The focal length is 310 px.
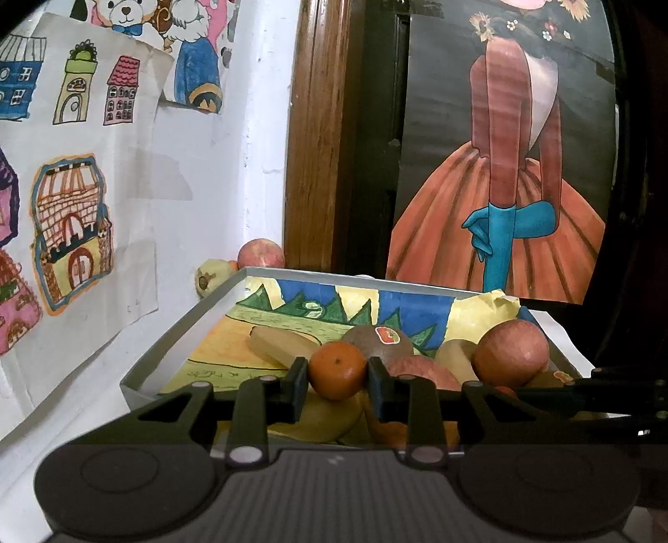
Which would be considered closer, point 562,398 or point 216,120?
point 562,398

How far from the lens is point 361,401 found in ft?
0.555

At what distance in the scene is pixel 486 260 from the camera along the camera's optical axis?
0.651m

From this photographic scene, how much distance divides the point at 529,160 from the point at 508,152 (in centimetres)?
5.5

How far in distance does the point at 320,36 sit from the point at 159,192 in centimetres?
32.5

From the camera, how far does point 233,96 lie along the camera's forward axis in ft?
1.119

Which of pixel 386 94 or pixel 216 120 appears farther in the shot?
pixel 386 94

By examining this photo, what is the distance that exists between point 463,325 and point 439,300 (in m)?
0.043

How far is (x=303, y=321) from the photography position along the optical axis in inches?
13.09

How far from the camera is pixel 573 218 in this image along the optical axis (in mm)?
582

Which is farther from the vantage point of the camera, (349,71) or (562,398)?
(349,71)

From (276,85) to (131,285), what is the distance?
347 millimetres

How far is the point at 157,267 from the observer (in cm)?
27.0

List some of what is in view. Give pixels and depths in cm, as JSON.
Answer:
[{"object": "pale pear", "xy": [455, 353], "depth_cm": 23.8}, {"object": "orange", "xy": [337, 370], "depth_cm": 14.0}, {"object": "banana", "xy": [280, 345], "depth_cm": 23.9}, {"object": "shallow grey box", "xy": [180, 324], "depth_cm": 24.3}, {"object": "stickered kiwi", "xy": [376, 341], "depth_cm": 22.6}, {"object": "apple", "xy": [261, 253], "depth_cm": 39.8}]

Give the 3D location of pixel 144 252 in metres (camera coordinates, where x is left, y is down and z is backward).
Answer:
(0.176, -0.035, -0.243)

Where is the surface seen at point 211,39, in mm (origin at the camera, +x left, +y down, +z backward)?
(144, -289, -247)

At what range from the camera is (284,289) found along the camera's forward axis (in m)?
0.378

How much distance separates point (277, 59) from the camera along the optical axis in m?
0.363
